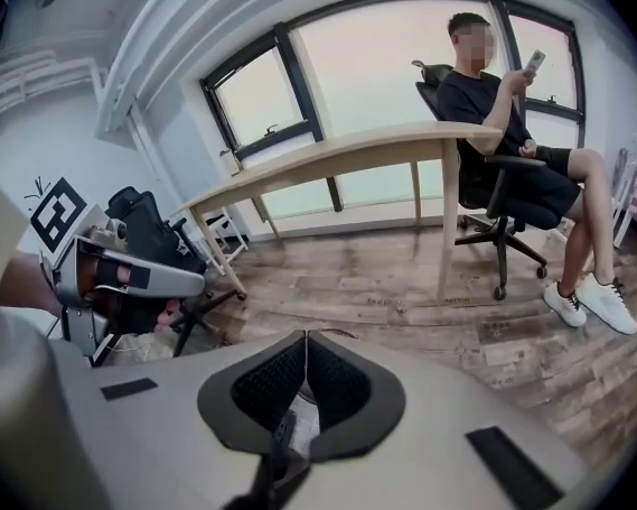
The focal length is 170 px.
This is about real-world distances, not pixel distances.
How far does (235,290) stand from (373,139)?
3.792 feet

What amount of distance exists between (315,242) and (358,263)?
0.471m

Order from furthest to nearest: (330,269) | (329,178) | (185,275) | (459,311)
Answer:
1. (329,178)
2. (330,269)
3. (459,311)
4. (185,275)

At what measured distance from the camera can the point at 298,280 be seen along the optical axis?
1128 mm

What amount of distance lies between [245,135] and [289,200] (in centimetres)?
79.4

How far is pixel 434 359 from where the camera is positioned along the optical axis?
0.554 m

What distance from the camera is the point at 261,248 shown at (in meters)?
1.613

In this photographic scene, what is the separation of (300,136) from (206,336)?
1.677 m

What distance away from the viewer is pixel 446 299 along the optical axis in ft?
2.382

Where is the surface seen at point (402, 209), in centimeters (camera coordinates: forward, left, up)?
(130.9, -70.1, 37.8)

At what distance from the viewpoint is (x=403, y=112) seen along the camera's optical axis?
93.9 centimetres

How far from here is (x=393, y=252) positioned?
108.3cm

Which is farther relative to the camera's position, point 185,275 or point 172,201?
point 172,201

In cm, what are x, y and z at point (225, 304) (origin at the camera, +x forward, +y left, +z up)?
(113.0, 68.5, -37.0)

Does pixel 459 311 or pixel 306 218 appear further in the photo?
pixel 306 218

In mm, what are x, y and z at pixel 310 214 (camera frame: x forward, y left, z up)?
(1702, 79, 414)

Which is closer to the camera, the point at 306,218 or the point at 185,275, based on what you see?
the point at 185,275

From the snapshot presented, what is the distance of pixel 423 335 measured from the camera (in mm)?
642

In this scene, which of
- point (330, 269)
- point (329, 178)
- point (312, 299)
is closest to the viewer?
point (312, 299)

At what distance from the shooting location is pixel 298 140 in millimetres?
1262

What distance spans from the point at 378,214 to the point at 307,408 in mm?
1360

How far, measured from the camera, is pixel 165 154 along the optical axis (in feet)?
4.116

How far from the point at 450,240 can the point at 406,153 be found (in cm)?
34.4
